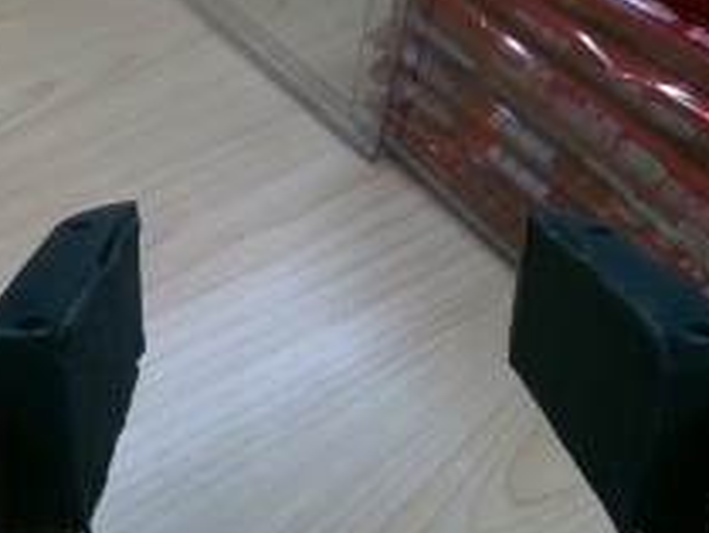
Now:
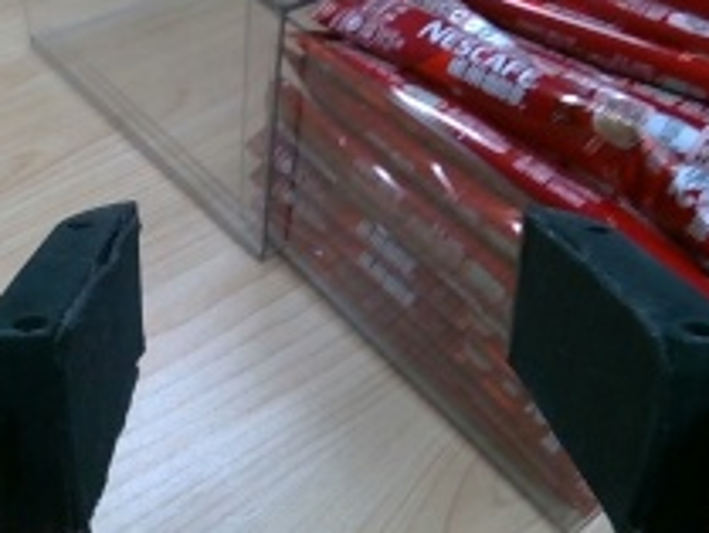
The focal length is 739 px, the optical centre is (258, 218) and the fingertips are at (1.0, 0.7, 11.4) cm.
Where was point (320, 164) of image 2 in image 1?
[454, 51]
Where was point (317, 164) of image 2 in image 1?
[450, 51]
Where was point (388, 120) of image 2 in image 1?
out of view
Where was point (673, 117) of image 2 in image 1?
out of view
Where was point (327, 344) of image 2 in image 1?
[443, 244]
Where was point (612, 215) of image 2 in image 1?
out of view
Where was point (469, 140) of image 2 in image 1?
[636, 10]
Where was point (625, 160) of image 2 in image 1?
out of view
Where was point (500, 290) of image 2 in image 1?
[659, 171]
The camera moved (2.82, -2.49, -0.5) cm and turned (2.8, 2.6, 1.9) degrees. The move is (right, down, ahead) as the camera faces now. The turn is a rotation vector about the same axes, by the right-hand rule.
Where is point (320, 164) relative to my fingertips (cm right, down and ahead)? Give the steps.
In image 1: (454, 51)
Lens distortion: small
Without the rotation = (454, 51) rotated by (-2.8, -2.6, -1.9) degrees = (412, 84)
Shift in x = 412 − 320 = 92 px
Pixels from centre = 412 − 258 = 154 px
Depth = (focal length × move right − pixels from centre × move ahead) ÷ shift = (739 × 2.82 − 154 × (-0.5)) ÷ 92 = (2083.98 − (-77)) ÷ 92 = 2160.98 ÷ 92 = 23.5 cm
Right of the camera = (x − centre x) × depth ÷ focal length = (320 − 258) × 23.5 ÷ 739 = 2.0 cm
Down from the camera = (y − centre y) × depth ÷ focal length = (164 − 218) × 23.5 ÷ 739 = -1.7 cm
From the fingertips = (right, down, depth) − fingertips = (2.0, -1.7, 23.5) − (1.0, 0.7, 11.4) = (1.0, -2.4, 12.1) cm
Between the fingers? no
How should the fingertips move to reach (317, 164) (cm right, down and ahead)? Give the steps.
In image 1: (450, 51)
Lens distortion: small
Without the rotation = (450, 51) rotated by (-2.8, -2.6, -1.9) degrees = (408, 85)
Shift in x = 408 − 317 = 91 px
Pixels from centre = 408 − 258 = 150 px
Depth = (focal length × move right − pixels from centre × move ahead) ÷ shift = (739 × 2.82 − 150 × (-0.5)) ÷ 91 = (2083.98 − (-75)) ÷ 91 = 2158.98 ÷ 91 = 23.7 cm
Right of the camera = (x − centre x) × depth ÷ focal length = (317 − 258) × 23.7 ÷ 739 = 1.9 cm
Down from the camera = (y − centre y) × depth ÷ focal length = (164 − 218) × 23.7 ÷ 739 = -1.7 cm
From the fingertips = (right, down, depth) − fingertips = (1.9, -1.7, 23.7) − (1.0, 0.7, 11.4) = (0.9, -2.4, 12.3) cm
Between the fingers? no
